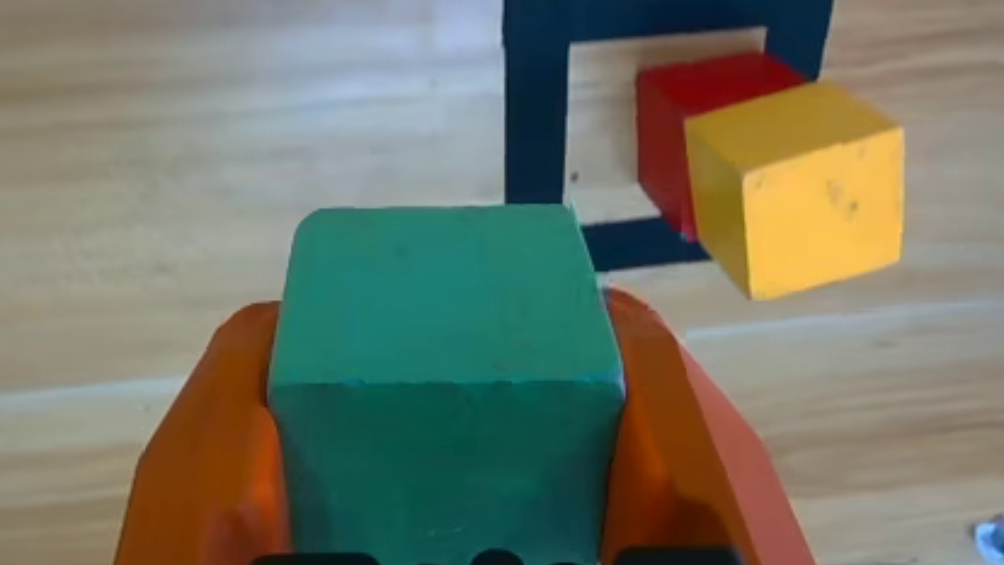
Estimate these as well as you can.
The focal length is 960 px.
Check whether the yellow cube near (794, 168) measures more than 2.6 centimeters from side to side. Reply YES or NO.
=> YES.
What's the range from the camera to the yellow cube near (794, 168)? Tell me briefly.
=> About 22.9 centimeters from the camera.
